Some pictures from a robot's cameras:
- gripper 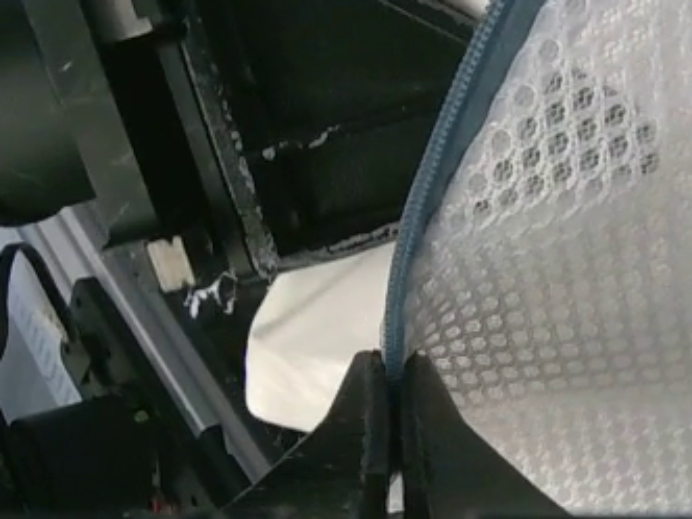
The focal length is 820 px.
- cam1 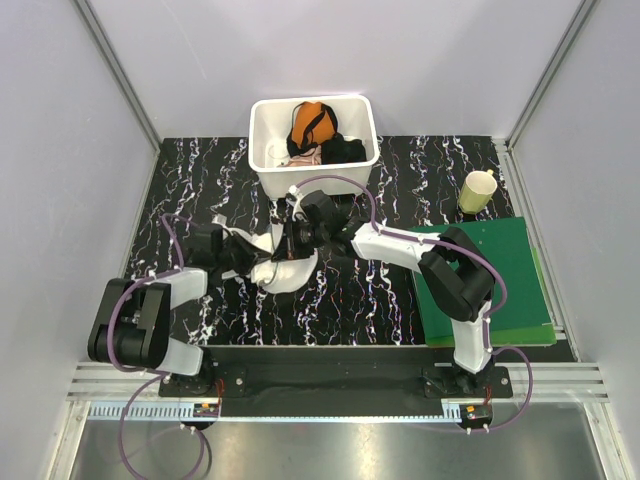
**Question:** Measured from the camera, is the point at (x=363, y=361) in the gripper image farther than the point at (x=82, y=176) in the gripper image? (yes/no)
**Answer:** no

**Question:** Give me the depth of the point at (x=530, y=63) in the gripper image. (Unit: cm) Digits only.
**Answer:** 12.1

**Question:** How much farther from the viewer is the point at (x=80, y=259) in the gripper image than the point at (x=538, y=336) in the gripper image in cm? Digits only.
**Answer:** 35.0

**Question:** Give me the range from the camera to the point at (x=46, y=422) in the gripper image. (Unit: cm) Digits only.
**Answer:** 40.8

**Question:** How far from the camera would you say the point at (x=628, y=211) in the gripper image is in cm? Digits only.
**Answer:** 12.8

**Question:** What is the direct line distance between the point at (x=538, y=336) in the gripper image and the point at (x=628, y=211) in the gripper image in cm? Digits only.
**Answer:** 2.5

